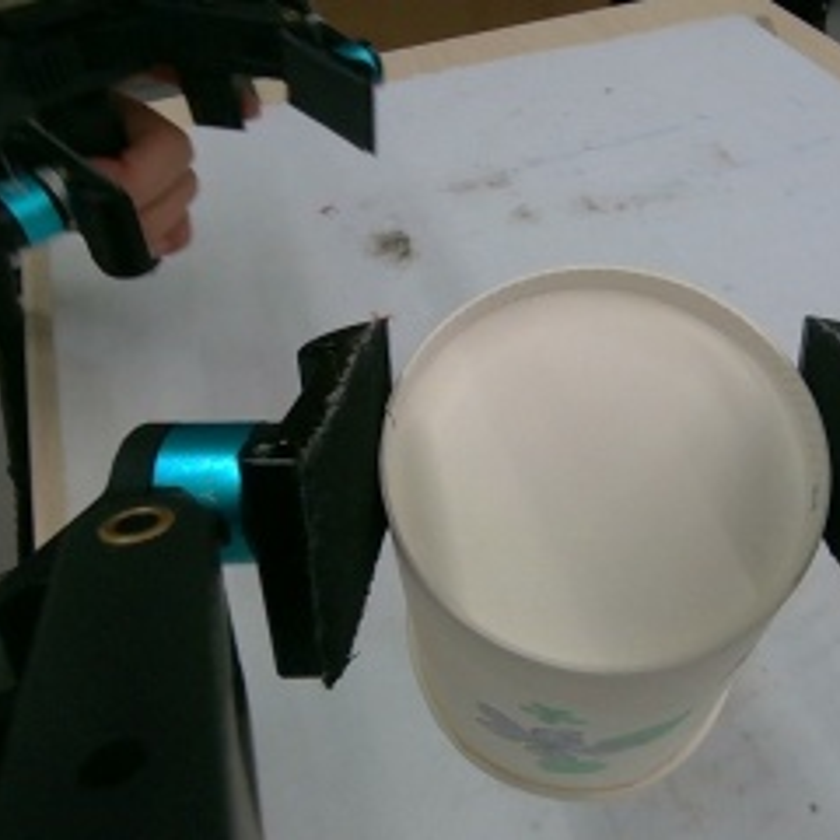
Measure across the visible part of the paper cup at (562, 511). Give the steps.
True size ≈ 5.2 cm
Opposite edges: (391, 407), (758, 631)
Size in pixels = √((758 − 391)² + (631 − 407)²) = 430 px
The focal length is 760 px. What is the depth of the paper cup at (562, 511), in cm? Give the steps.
Distance = focal length × true size / size in pixels = 760 × 5.2 / 430 = 9.2 cm
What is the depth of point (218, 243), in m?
0.404
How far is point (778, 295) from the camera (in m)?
0.377
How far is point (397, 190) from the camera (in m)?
0.434
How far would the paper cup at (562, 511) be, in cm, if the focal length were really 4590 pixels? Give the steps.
Distance = focal length × true size / size in pixels = 4590 × 5.2 / 430 = 55.5 cm
